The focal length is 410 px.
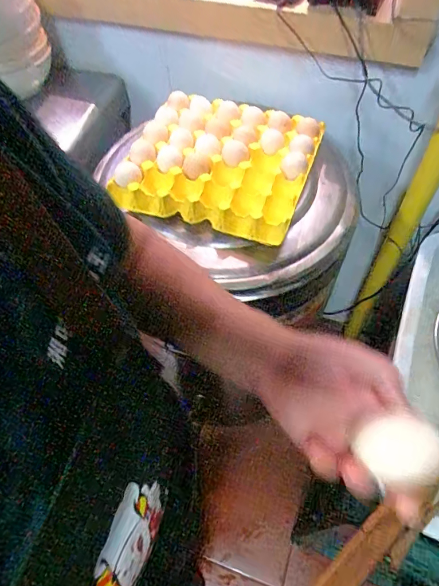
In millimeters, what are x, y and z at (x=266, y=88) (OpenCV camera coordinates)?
(121, -530, 1051)

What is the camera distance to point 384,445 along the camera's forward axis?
10.24 inches

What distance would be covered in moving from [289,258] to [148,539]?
0.42m

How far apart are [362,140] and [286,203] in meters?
0.43

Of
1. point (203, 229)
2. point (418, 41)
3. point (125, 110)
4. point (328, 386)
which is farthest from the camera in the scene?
point (125, 110)

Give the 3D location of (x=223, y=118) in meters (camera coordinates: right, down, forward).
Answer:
(0.008, -0.305, 0.712)

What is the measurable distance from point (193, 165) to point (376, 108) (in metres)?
0.38

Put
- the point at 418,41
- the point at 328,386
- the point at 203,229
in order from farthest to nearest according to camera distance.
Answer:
1. the point at 418,41
2. the point at 203,229
3. the point at 328,386

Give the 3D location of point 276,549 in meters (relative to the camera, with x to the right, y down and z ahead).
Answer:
(0.155, 0.696, 1.104)

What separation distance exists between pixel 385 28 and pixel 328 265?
403 millimetres

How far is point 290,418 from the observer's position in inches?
11.91

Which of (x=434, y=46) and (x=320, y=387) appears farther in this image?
(x=434, y=46)

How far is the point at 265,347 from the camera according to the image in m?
0.32

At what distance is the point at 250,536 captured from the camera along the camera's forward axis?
113.4 centimetres

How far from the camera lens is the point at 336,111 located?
34.83 inches

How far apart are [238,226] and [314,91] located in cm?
45.8

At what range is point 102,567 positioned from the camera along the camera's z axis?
262 mm

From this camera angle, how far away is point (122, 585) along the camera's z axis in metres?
0.28

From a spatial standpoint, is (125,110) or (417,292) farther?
(125,110)

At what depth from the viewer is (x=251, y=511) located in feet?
3.79

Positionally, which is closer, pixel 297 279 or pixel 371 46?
pixel 297 279

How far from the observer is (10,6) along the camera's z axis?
86.2 cm

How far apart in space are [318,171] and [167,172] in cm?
29.6
